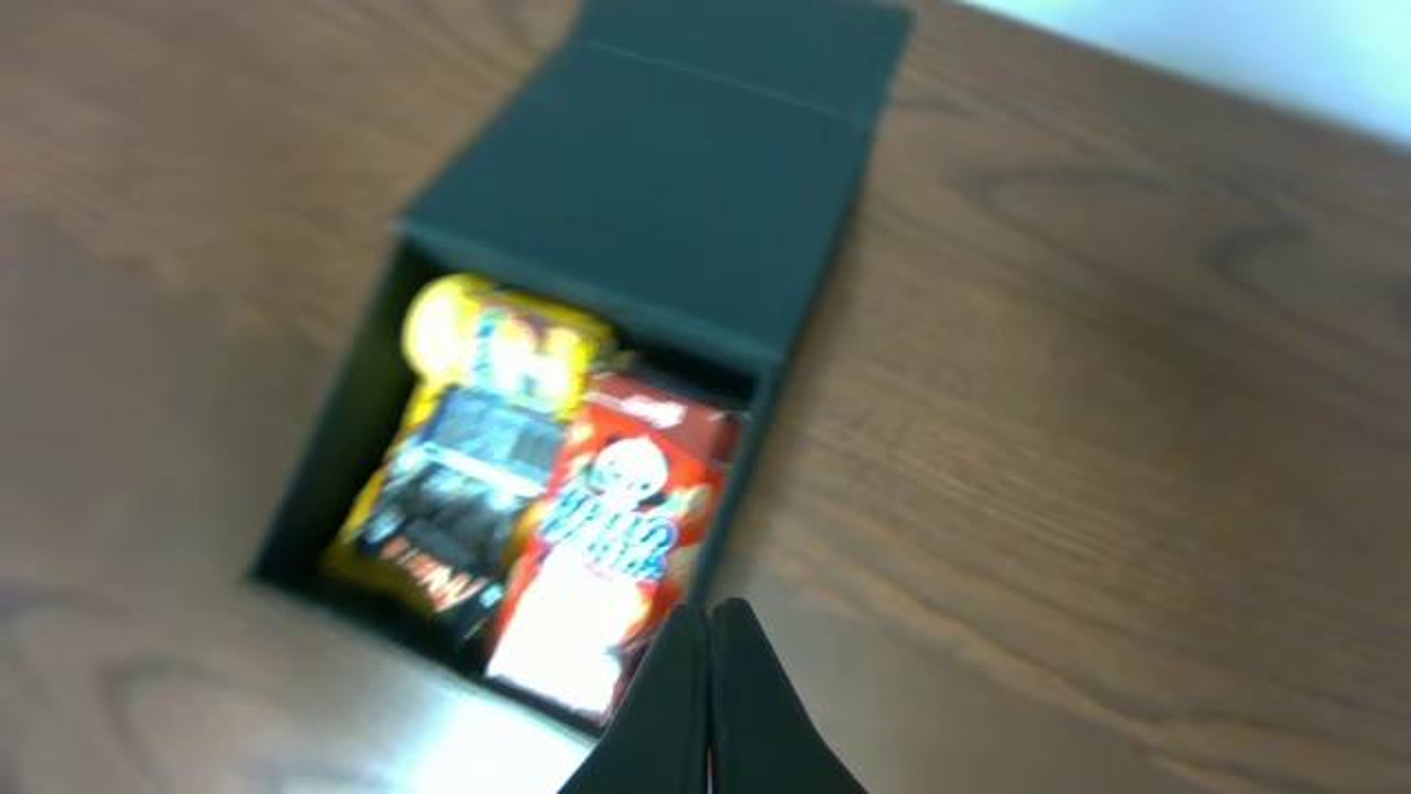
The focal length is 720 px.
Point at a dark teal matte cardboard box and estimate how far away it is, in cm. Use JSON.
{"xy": [644, 197], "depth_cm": 36.6}
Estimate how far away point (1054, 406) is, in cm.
37.8
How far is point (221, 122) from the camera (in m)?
0.461
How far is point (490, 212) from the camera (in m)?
0.351
